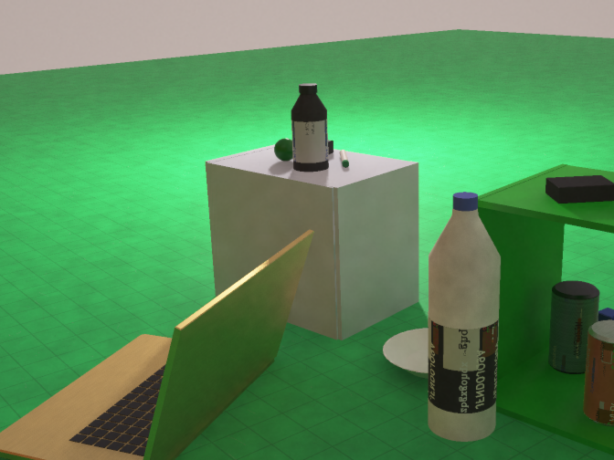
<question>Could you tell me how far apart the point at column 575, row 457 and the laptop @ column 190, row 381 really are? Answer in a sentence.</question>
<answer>The point at column 575, row 457 and the laptop @ column 190, row 381 are 0.47 m apart.</answer>
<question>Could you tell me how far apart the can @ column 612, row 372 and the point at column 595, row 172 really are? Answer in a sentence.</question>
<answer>The can @ column 612, row 372 and the point at column 595, row 172 are 0.30 m apart.</answer>
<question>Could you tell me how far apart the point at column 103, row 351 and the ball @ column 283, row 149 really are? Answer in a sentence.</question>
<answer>The point at column 103, row 351 and the ball @ column 283, row 149 are 0.45 m apart.</answer>
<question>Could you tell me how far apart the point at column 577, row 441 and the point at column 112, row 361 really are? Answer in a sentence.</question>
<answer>The point at column 577, row 441 and the point at column 112, row 361 are 0.69 m apart.</answer>
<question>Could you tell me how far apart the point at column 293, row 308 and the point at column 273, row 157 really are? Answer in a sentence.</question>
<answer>The point at column 293, row 308 and the point at column 273, row 157 are 0.28 m apart.</answer>
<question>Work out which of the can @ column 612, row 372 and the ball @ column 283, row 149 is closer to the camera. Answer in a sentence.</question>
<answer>Checking the can @ column 612, row 372 against the ball @ column 283, row 149, the one with less depth is the can.</answer>
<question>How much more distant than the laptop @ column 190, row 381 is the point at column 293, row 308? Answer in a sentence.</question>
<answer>Along the optical axis, the point at column 293, row 308 lies beyond the laptop @ column 190, row 381 by 0.43 m.</answer>
